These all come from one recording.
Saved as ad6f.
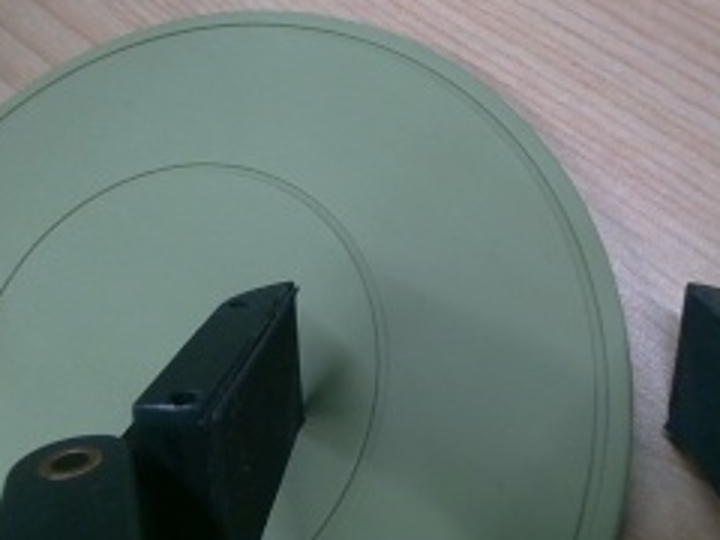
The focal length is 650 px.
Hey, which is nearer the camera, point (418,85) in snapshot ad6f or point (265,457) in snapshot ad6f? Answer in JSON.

{"result": "point (265,457) in snapshot ad6f"}

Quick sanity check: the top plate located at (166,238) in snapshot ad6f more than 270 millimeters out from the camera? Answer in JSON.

{"result": false}

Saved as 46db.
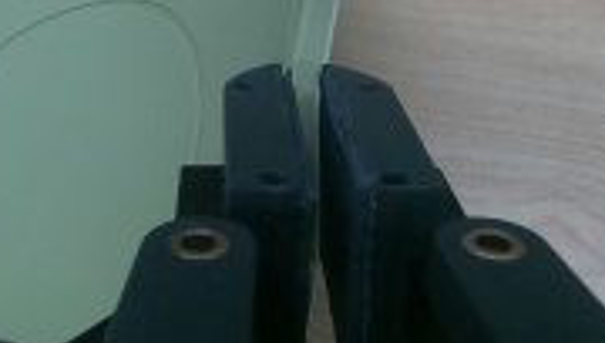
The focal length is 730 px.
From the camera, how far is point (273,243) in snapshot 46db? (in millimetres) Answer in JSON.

{"result_mm": 78}

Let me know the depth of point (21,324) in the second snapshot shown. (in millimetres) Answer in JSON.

{"result_mm": 143}

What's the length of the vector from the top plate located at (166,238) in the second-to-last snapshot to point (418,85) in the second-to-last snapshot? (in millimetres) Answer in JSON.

{"result_mm": 54}

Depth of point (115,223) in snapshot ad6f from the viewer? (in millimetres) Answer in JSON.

{"result_mm": 120}

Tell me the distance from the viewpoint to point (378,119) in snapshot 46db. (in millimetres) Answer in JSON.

{"result_mm": 91}

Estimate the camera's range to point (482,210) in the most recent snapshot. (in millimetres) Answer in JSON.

{"result_mm": 151}

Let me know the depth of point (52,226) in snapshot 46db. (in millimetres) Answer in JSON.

{"result_mm": 153}

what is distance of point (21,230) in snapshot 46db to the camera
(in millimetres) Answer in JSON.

{"result_mm": 156}

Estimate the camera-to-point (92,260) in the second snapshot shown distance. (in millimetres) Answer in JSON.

{"result_mm": 145}

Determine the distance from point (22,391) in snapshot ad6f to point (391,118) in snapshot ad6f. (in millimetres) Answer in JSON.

{"result_mm": 79}

